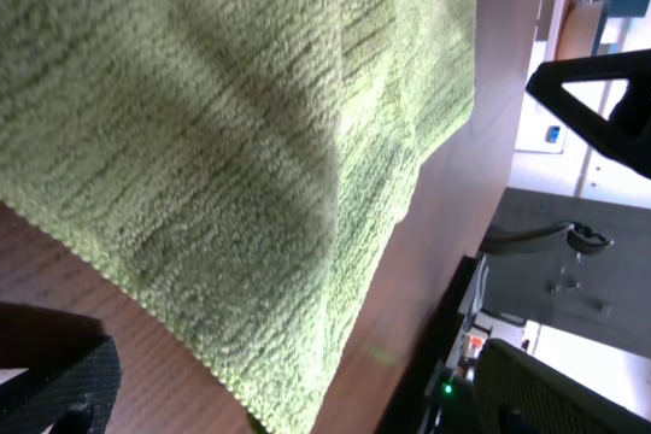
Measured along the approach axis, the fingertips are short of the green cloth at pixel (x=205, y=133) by 25 mm.
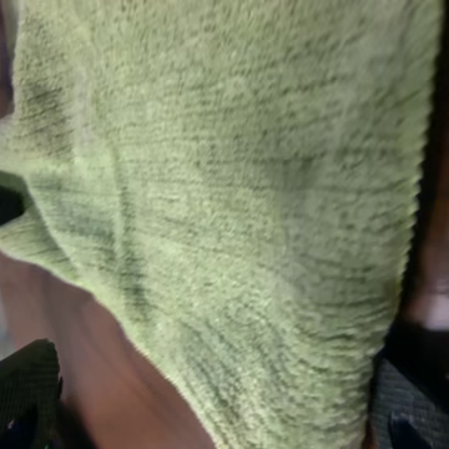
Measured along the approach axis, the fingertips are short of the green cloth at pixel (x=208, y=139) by 49 mm.
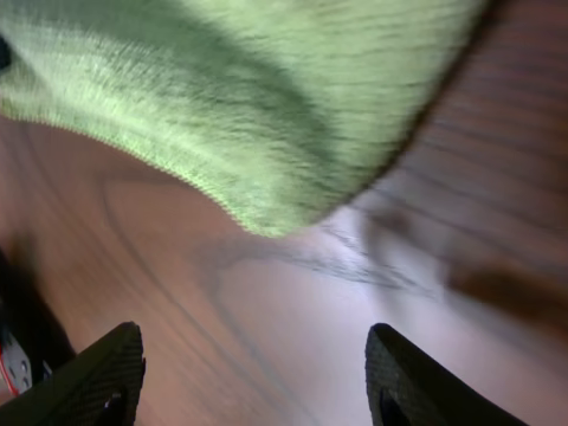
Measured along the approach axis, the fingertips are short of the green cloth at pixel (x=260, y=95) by 50 mm.
